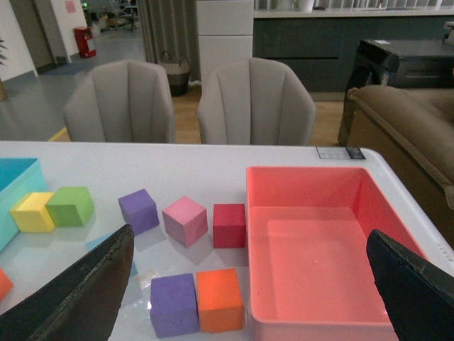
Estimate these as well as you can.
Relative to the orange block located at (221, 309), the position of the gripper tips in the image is higher.
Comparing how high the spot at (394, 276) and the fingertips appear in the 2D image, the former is lower.
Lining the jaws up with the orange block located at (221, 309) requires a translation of 1.6cm to the left and 27.9cm down.
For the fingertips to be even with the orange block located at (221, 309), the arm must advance 16.2cm.
